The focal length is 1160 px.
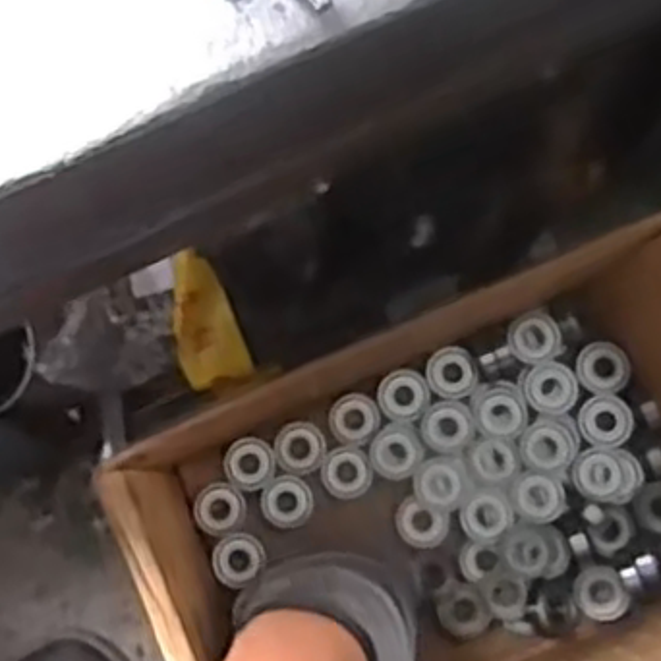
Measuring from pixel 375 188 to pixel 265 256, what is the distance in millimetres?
77

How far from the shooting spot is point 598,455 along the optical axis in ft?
2.29

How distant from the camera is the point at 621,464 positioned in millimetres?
695

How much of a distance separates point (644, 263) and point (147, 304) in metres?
0.28

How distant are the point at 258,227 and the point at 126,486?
18.6 centimetres

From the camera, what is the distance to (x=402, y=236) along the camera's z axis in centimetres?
71.8

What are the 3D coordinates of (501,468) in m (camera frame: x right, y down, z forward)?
(0.101, 0.081, 0.704)

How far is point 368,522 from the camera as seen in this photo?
709 millimetres

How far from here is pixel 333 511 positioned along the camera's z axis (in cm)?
71.1

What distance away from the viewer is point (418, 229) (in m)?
0.72

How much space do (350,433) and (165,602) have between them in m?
0.21

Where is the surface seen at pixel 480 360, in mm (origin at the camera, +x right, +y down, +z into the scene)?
(89, 17, 697)

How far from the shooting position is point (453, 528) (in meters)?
0.71

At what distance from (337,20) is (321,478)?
1.395ft

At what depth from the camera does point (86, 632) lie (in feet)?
2.33

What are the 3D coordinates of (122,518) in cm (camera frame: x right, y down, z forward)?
(-9.5, 8.5, 53.2)

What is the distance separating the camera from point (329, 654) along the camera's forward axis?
1.624 feet
